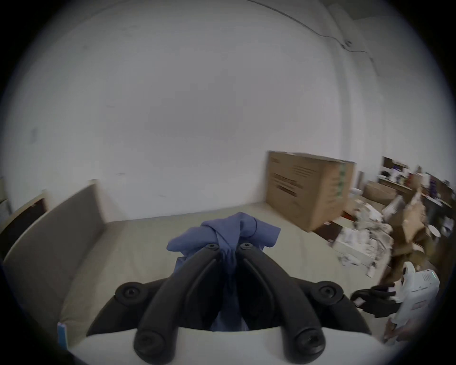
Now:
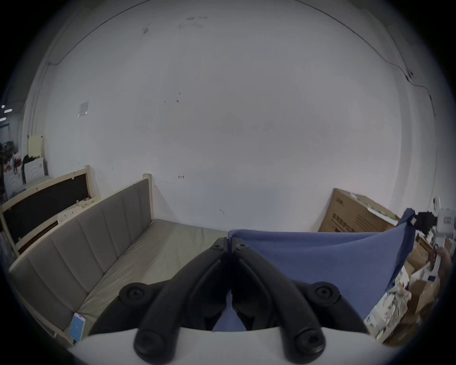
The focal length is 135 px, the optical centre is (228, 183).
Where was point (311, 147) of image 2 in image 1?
[231, 118]
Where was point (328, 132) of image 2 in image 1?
[246, 101]
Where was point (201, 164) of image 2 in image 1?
[135, 158]
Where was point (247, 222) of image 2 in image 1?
[189, 201]
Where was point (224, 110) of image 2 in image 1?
[146, 105]
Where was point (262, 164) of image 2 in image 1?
[186, 143]
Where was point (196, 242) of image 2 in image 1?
[146, 231]
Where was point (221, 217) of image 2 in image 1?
[164, 202]
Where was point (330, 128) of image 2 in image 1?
[248, 97]
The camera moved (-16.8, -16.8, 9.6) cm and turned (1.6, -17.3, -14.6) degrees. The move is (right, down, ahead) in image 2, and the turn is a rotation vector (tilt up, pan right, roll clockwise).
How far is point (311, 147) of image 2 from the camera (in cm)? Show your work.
Match in image 1: (231, 118)
Lens distortion: too large to triangulate
Estimated depth: about 85.0 cm
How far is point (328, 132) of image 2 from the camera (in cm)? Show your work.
Match in image 1: (246, 101)
Lens distortion: too large to triangulate
Estimated depth: about 80.3 cm
